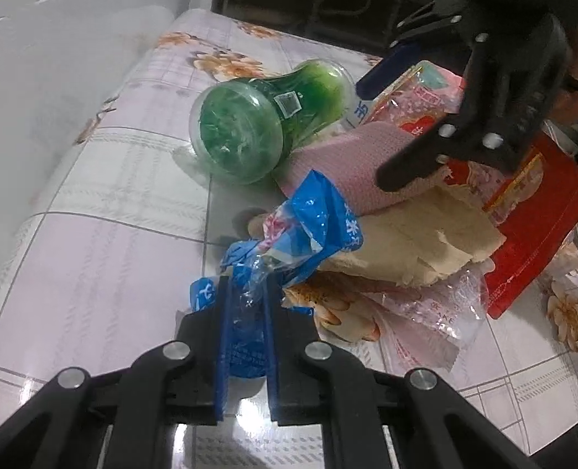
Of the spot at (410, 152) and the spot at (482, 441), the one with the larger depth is the spot at (410, 152).
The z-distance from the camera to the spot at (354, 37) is 51.0 inches.
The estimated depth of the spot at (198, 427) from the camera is 4.8 inches.
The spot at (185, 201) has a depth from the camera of 8.1 inches.
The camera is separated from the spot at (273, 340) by 3.2 inches.
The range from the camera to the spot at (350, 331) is 7.1 inches.
